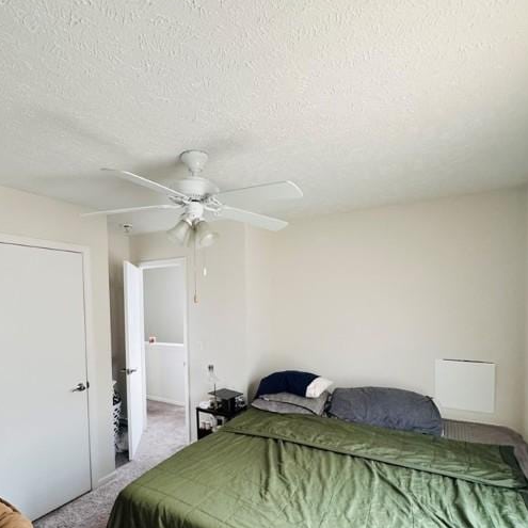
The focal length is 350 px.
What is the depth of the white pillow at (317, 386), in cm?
311.5
